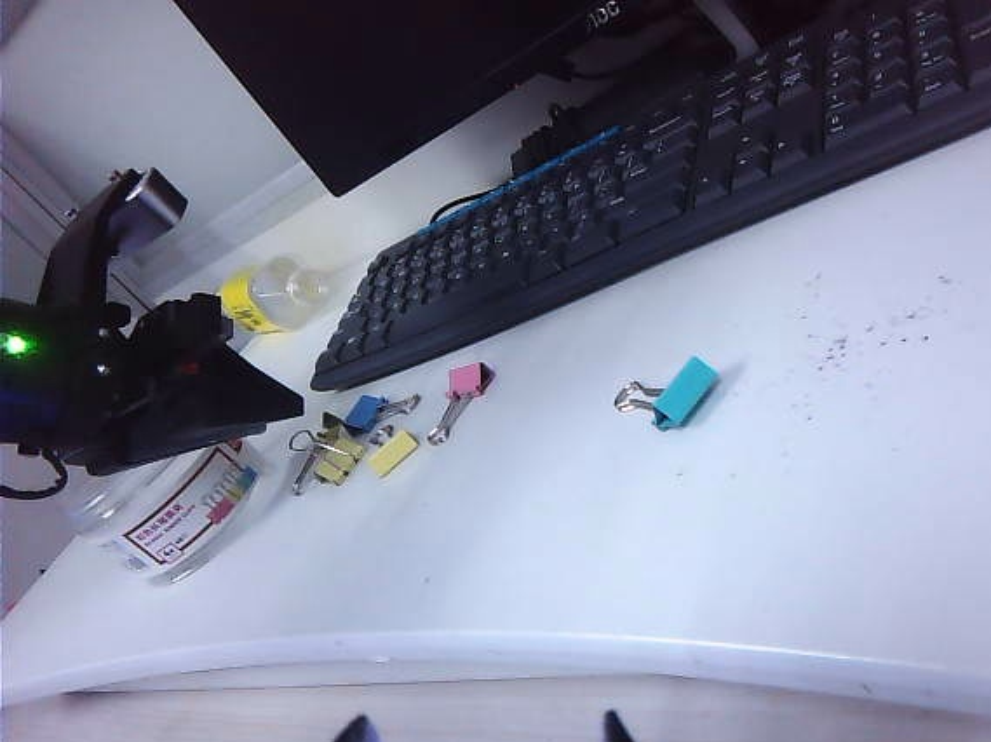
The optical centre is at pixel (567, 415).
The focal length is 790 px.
Operator: If the gripper had to move its fingertip point to the jar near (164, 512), what x, y, z displacement in cm along the camera axes (x right, y down, z forward) would that be?
Robot: (-21.0, 1.6, 33.7)
